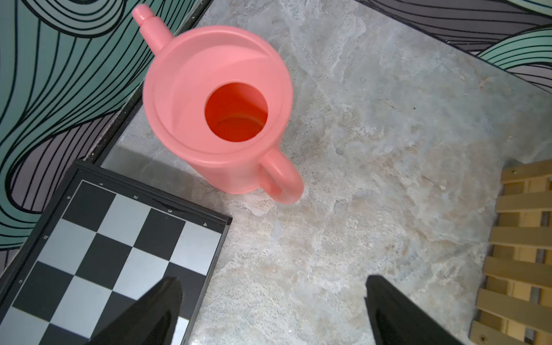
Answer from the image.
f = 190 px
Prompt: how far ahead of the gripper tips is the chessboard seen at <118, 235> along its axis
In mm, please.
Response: The forward distance from the fingertips along the approach axis to the chessboard seen at <118, 235> is 71 millimeters.

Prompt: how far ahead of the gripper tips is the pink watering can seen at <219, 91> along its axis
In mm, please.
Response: The forward distance from the fingertips along the approach axis to the pink watering can seen at <219, 91> is 77 millimeters.

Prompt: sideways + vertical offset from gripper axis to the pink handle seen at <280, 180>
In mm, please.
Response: The in-plane displacement from the gripper axis to the pink handle seen at <280, 180> amounts to 6 millimeters to the right and 24 millimeters up.

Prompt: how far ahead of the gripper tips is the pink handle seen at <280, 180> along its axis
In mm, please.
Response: The forward distance from the fingertips along the approach axis to the pink handle seen at <280, 180> is 56 millimeters.

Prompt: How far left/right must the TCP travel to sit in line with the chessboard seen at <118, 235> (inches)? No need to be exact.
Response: Compared with the fingertips, the chessboard seen at <118, 235> sits off to the side by 6 inches to the left.

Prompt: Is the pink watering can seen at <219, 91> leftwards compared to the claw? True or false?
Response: true

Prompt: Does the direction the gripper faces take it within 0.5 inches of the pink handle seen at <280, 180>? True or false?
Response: false

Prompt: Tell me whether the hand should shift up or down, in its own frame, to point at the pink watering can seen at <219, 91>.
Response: For pointing at the pink watering can seen at <219, 91>, the required vertical shift in the tool frame is up.

